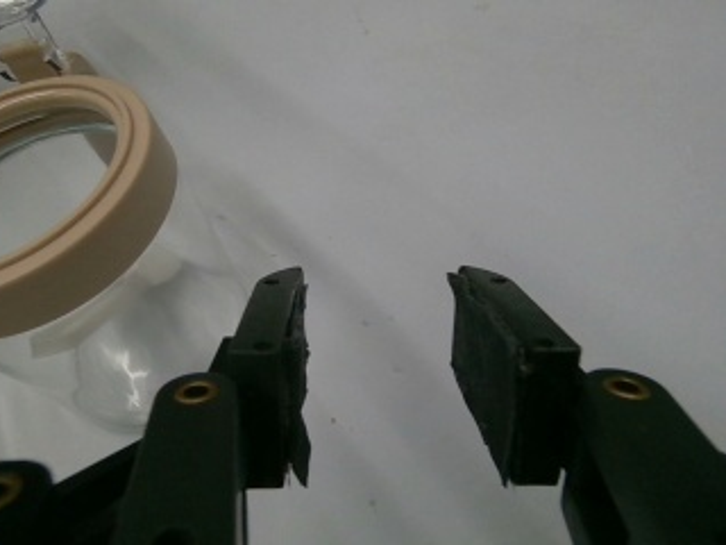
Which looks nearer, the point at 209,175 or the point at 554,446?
the point at 554,446

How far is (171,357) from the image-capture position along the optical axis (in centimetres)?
19.0

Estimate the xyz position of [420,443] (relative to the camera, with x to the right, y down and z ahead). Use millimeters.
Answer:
(19, 56, 163)

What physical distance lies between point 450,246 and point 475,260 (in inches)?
0.46

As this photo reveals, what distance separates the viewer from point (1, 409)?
0.610ft

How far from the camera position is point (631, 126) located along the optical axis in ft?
0.757

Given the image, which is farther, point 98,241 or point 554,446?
point 98,241

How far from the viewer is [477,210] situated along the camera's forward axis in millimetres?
213

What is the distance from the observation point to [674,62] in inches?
9.87

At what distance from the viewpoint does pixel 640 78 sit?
0.810 feet

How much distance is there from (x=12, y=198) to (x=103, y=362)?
12.9 centimetres

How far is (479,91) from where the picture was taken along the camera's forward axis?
0.835ft

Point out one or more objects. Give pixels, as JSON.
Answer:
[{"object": "tan ring", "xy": [17, 221]}]

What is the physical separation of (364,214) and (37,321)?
13.8 centimetres

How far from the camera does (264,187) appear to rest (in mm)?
234

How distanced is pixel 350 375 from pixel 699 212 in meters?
0.153

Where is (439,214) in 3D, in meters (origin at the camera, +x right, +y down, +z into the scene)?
(0.032, -0.025, 0.214)

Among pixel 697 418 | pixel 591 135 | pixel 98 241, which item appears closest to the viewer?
pixel 98 241
